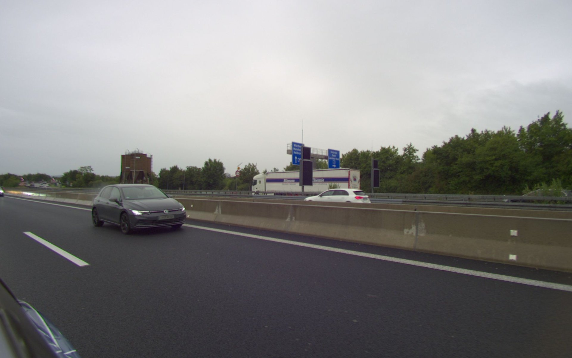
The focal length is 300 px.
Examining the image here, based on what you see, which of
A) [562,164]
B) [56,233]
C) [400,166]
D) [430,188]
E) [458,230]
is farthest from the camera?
[400,166]

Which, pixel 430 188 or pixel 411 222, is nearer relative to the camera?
pixel 411 222

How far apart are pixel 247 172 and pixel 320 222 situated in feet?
228

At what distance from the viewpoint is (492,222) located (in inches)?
215

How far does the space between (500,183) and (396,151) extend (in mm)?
23070

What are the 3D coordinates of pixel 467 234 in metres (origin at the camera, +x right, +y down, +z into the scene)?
(3.56, 1.05, 5.69)

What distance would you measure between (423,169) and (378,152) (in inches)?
455

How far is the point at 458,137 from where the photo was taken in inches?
2021

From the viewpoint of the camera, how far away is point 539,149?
43.2 meters

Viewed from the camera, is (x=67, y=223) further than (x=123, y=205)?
Yes

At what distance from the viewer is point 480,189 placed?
154ft

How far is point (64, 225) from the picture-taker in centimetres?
1103

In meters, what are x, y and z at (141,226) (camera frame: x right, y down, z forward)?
(-4.52, 1.51, 9.59)

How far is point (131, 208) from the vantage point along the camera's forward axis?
945cm

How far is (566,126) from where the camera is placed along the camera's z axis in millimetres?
42869

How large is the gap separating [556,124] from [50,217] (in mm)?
59611

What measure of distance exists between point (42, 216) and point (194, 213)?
8734 millimetres

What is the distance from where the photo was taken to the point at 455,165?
48.5 metres

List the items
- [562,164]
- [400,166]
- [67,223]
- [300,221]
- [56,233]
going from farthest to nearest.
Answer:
[400,166], [562,164], [67,223], [56,233], [300,221]

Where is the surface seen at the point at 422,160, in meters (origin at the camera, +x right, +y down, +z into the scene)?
(30.13, -3.65, 63.45)

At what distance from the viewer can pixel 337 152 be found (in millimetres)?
55824

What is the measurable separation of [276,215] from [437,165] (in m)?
58.7
